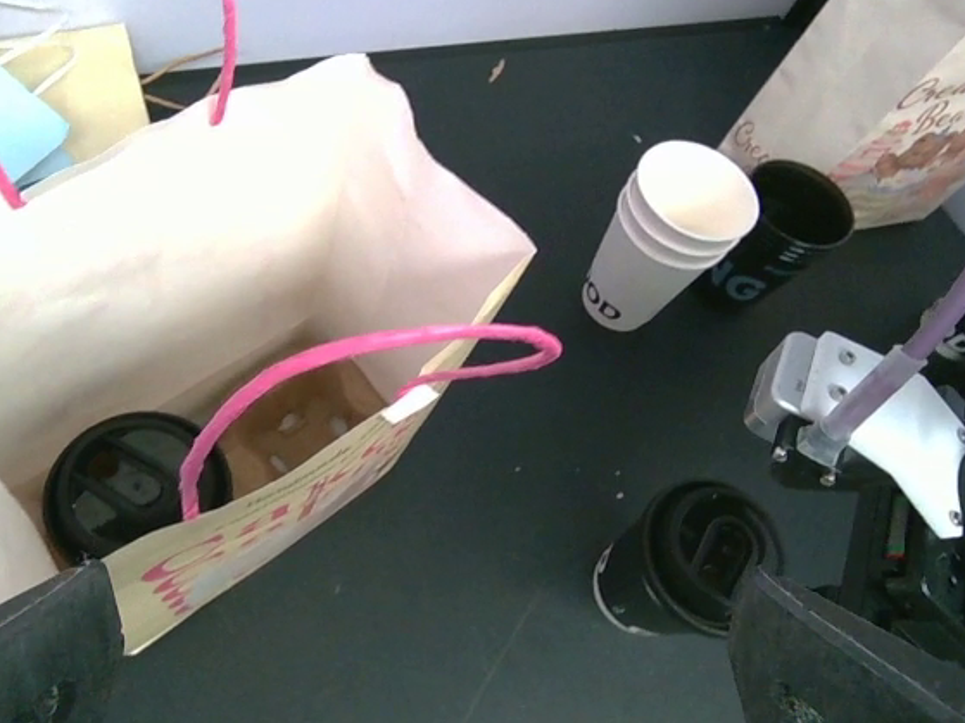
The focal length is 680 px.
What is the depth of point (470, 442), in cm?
50.5
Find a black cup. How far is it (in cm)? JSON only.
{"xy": [807, 216], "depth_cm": 55.1}
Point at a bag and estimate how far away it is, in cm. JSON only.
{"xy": [867, 102], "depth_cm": 51.6}
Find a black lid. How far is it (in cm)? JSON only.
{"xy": [706, 534], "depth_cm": 37.1}
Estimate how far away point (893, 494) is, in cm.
25.8
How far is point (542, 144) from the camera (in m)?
0.661
